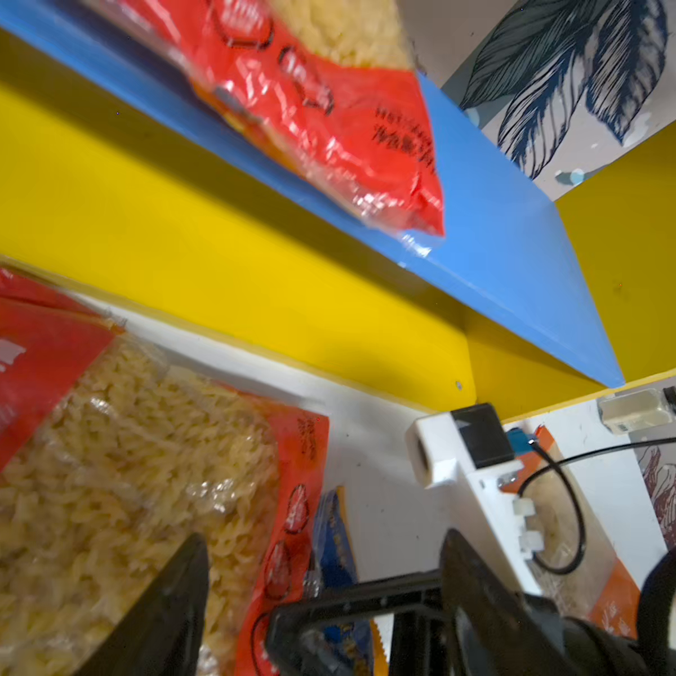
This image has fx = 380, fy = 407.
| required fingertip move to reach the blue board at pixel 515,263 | Right by 13 cm, up by 1 cm, forward by 19 cm |
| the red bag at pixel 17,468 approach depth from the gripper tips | 3 cm |
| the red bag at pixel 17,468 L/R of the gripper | Left |
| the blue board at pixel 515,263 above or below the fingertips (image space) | Above |
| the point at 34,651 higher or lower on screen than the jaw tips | Lower |
